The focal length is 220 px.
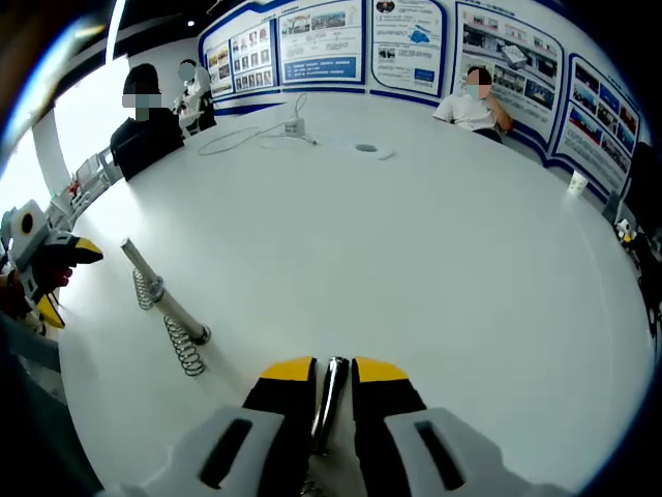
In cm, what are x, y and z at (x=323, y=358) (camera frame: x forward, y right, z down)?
(12.2, -0.7, 6.2)

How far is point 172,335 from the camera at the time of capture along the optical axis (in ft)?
0.390

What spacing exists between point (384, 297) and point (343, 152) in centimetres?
27.7

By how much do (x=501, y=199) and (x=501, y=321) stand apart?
0.744ft

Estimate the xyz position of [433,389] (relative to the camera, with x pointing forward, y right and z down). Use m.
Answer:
(0.104, 0.060, 0.081)

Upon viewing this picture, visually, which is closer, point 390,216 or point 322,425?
point 322,425

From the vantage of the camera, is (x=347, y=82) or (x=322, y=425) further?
(x=347, y=82)

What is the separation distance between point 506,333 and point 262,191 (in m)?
0.296

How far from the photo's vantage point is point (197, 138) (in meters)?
0.541

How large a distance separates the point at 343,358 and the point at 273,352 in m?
0.045

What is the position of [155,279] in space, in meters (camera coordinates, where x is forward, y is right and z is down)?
(0.150, -0.165, 0.021)

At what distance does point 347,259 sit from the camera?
0.177 metres

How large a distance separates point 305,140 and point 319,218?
261 millimetres

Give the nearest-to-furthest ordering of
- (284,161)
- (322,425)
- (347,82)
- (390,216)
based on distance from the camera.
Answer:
(322,425) → (390,216) → (284,161) → (347,82)

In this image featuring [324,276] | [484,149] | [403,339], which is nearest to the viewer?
[403,339]

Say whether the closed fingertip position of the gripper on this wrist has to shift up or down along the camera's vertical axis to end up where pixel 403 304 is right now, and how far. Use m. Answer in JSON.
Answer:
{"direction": "up", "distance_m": 0.027}

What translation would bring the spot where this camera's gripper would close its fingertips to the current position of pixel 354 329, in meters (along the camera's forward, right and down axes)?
(0.010, 0.009, -0.014)

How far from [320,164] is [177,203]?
22.4 cm

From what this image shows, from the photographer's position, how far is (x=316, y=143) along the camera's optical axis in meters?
0.370

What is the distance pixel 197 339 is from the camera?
120mm

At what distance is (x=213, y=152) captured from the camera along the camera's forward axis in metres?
0.392

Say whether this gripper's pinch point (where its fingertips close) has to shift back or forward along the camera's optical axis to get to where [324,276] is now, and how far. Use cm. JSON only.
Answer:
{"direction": "forward", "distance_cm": 3.9}

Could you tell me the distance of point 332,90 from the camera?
6.089 feet

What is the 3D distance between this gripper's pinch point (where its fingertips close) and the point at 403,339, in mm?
42

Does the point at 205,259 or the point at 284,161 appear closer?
the point at 205,259

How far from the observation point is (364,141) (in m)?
0.386

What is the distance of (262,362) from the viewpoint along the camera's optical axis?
119 millimetres
